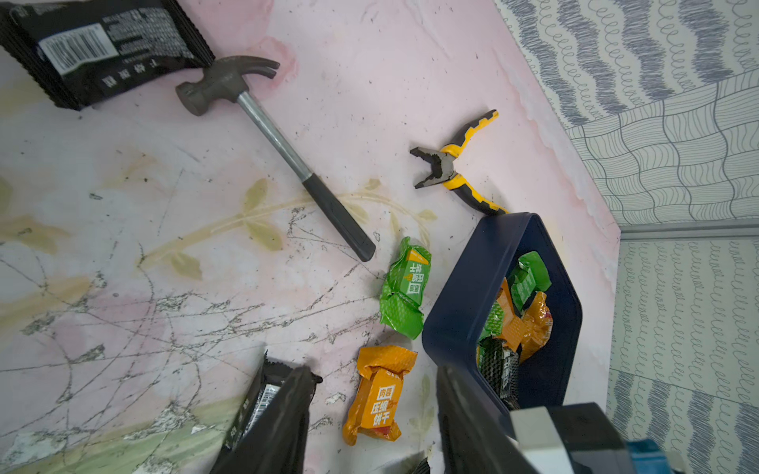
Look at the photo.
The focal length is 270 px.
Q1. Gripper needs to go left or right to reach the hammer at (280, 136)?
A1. left

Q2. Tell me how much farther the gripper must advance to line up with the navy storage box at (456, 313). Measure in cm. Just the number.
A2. 13.3

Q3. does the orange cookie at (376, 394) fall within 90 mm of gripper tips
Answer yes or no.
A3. no

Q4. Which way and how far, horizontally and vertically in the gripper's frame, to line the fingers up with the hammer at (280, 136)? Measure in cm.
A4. left: 6.6; up: 5.9

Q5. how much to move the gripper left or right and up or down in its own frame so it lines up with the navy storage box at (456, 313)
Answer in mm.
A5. right: 79; down: 94

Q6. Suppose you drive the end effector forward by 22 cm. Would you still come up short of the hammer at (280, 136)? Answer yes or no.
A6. no

